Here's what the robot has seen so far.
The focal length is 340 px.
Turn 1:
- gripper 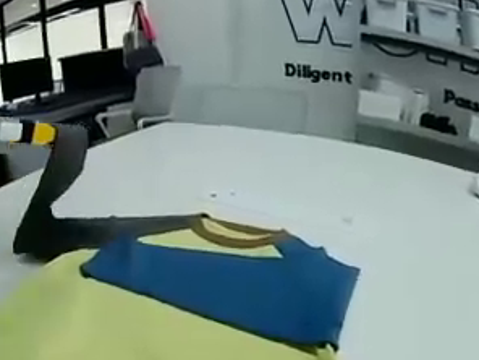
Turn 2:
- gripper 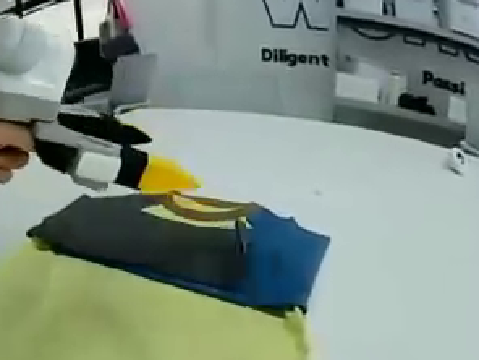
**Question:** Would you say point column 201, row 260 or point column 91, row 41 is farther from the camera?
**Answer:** Farther: point column 91, row 41

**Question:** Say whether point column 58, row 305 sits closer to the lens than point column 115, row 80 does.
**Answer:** yes

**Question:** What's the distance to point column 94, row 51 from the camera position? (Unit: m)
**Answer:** I'd say 3.12 metres.

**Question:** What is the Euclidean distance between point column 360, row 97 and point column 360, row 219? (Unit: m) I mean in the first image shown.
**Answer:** Roughly 1.62 metres.

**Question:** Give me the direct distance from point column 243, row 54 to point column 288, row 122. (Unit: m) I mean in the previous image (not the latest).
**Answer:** The distance is about 1.67 metres.

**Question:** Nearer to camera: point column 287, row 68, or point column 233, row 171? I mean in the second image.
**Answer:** I'd say point column 233, row 171.

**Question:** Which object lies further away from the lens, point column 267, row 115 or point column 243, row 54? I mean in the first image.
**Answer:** Point column 243, row 54.

